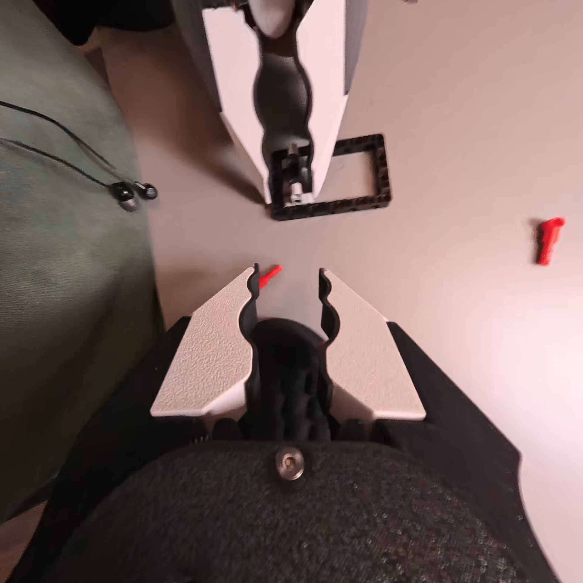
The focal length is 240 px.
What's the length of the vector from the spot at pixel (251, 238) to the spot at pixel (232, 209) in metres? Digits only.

0.031

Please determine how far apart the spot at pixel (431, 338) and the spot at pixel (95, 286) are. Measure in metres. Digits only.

0.238

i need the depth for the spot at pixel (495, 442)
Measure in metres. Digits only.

0.153

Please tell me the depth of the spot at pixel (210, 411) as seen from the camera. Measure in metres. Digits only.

0.063

